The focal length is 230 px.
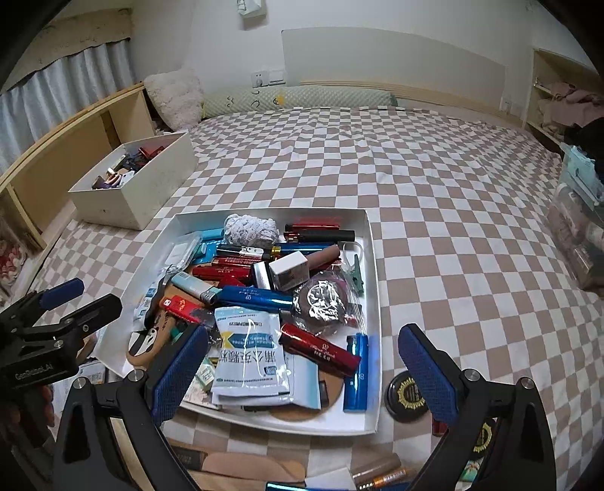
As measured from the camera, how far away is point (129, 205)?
0.360m

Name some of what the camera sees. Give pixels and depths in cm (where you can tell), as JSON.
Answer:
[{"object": "black round tin", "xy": [409, 393], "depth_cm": 17.3}, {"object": "brown tube", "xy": [378, 468]}, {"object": "shallow white tray", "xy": [372, 264], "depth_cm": 25.2}]

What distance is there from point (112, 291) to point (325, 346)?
366 millimetres

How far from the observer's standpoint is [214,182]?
1.630 ft

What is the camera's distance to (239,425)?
181 millimetres

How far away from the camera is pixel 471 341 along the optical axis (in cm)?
20.6

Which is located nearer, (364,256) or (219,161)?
(364,256)

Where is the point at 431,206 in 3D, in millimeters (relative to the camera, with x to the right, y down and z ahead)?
(232, -97, 371)

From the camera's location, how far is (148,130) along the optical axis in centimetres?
74.5

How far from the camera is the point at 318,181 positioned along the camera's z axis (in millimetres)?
442

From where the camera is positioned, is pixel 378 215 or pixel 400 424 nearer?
pixel 400 424

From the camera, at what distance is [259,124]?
75.9 cm

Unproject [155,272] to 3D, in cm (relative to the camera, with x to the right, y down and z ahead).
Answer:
(-22.8, 2.0, 30.5)

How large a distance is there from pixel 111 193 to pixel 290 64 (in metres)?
0.971

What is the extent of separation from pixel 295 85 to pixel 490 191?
3.164ft

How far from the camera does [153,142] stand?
1.676ft

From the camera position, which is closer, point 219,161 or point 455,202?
point 455,202

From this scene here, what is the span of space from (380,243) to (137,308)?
0.349 m
